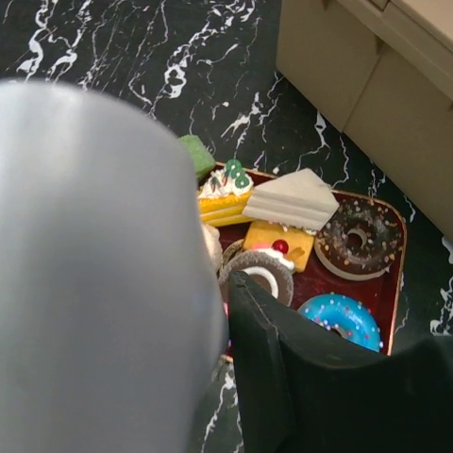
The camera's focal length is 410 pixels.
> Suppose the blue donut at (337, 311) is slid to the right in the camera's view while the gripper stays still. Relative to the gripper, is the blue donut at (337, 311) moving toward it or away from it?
away from it
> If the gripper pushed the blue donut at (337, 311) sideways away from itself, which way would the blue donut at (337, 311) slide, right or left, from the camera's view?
right
